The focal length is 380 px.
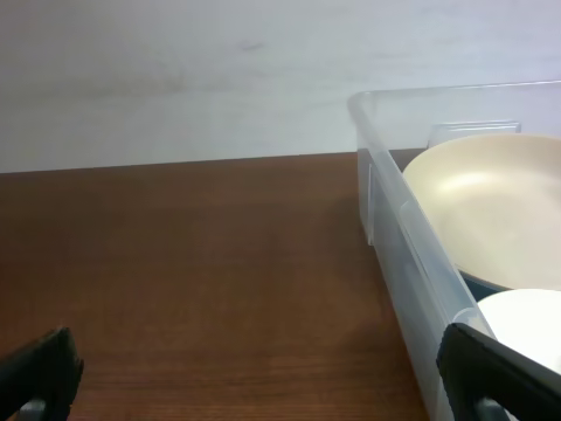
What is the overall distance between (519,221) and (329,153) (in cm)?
30.9

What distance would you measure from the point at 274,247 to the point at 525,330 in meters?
0.24

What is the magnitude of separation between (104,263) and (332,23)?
0.44 metres

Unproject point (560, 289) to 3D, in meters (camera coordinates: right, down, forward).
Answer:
(0.227, 0.064, 0.317)

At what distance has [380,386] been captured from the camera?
0.876 feet

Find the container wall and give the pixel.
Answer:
(401,253)

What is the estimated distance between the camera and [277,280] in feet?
1.21

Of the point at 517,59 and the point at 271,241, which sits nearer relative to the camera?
the point at 271,241

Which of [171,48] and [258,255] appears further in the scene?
[171,48]

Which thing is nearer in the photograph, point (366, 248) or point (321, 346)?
point (321, 346)

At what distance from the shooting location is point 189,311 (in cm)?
33.8

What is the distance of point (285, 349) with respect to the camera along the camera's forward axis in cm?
29.8

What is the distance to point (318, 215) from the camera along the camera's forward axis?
465 millimetres

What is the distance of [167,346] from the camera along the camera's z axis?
305 millimetres

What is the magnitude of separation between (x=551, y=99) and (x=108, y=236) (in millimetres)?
513

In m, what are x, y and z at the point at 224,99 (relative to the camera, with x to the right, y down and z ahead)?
(-0.087, -0.171, 0.587)

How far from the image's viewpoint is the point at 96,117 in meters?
0.60

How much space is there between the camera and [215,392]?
0.880 ft
